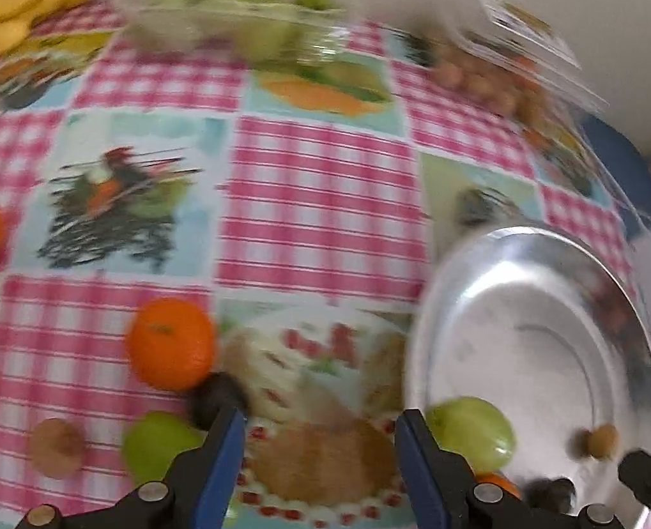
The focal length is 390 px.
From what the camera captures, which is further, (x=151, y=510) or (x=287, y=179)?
(x=287, y=179)

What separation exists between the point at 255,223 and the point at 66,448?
0.492ft

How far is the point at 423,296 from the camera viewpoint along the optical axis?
7.29 inches

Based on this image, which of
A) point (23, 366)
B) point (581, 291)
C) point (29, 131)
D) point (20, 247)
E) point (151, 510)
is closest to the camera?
point (151, 510)

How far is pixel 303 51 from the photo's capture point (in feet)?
0.858

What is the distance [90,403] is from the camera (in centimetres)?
15.1

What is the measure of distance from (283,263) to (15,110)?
9.37 inches

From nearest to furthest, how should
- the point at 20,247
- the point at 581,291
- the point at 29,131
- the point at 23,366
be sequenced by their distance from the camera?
the point at 23,366 → the point at 20,247 → the point at 29,131 → the point at 581,291

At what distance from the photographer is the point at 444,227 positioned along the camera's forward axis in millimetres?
250

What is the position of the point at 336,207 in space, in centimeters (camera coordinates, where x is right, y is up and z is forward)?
(0.7, 3.4, 23.4)

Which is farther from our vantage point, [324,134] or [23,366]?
[324,134]

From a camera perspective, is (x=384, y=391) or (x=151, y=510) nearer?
(x=151, y=510)

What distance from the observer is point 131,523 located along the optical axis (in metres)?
0.056

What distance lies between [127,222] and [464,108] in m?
0.296

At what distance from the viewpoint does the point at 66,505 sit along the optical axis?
12.5 cm

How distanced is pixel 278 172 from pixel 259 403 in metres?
0.135

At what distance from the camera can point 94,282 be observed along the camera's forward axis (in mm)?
177

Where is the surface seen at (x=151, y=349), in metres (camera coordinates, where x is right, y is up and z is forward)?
(-0.069, -0.032, 0.141)

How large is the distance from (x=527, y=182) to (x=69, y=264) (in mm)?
336

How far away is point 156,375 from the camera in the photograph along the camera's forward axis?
14.2cm

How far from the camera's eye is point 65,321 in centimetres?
16.4

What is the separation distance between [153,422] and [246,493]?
5.6 centimetres

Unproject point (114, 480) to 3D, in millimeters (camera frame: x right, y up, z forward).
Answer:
(-96, -95, 138)
